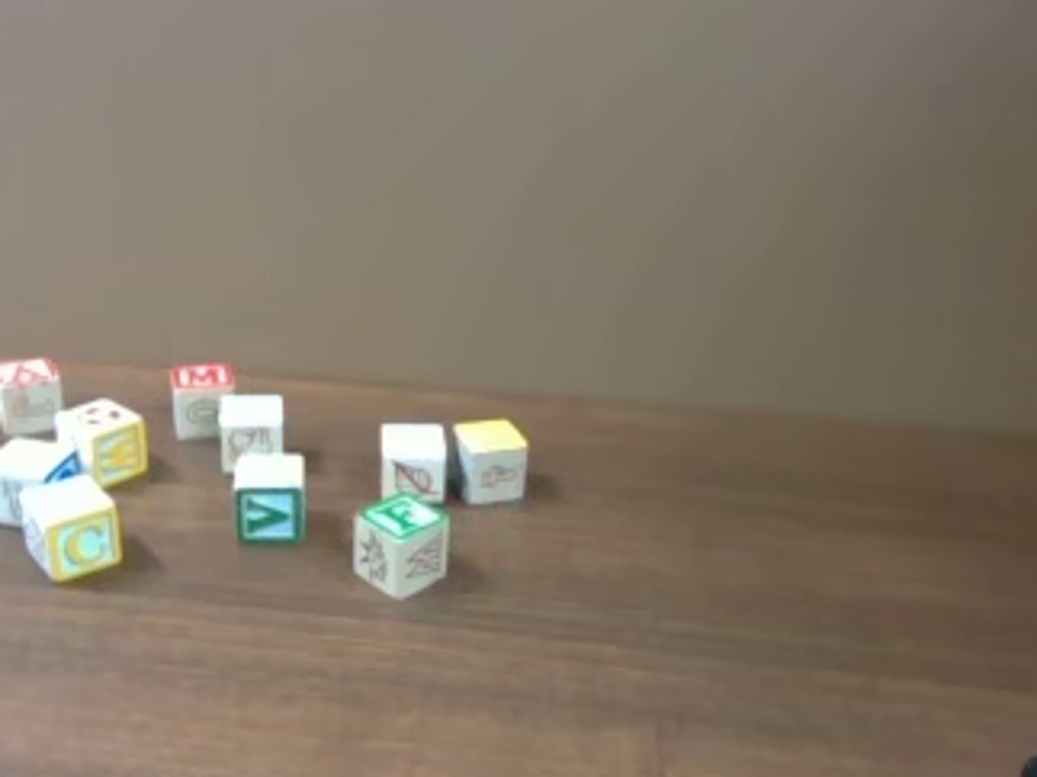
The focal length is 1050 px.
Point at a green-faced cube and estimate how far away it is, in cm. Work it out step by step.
Position in the image: (402, 524)
Endpoints: (401, 496), (401, 595)
Size in pixels = 595 − 496 = 99 px
Physical size ≈ 4.2 cm
Distance from the camera = focal length × physical size / size in pixels = 1050 × 4.2 / 99 = 44.5 cm
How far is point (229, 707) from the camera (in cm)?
37.2
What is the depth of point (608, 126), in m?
0.574
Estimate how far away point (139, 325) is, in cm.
63.0
